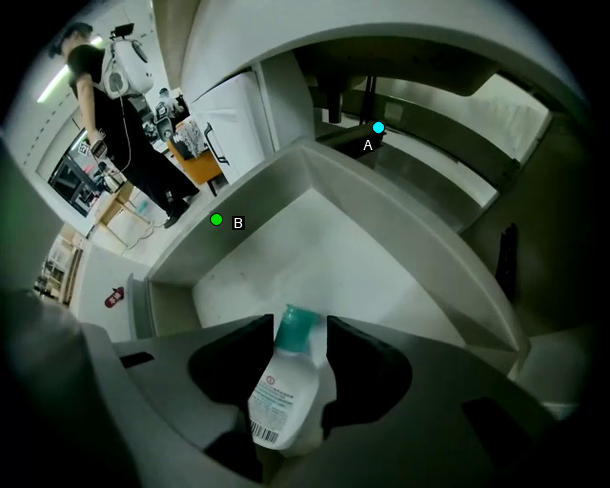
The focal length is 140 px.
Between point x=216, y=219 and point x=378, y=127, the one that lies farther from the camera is point x=378, y=127.
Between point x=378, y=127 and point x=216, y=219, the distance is 0.303 m.
